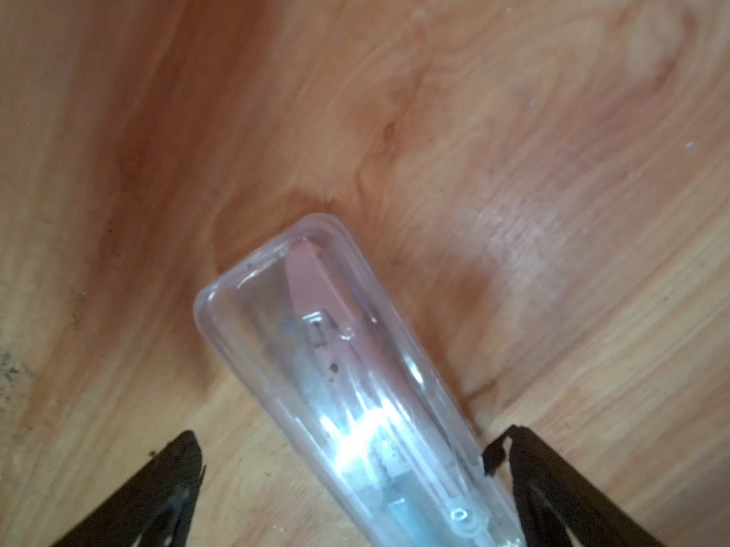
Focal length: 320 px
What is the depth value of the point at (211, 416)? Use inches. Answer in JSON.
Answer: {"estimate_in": 4.5}
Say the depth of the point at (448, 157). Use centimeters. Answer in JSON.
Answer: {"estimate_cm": 8.3}
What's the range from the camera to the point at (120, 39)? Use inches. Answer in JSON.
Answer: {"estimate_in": 3.0}
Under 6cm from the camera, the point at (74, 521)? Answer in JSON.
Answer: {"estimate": false}
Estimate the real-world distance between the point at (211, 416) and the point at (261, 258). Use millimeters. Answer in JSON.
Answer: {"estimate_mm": 61}
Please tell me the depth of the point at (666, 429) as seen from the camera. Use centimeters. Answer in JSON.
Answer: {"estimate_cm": 11.1}
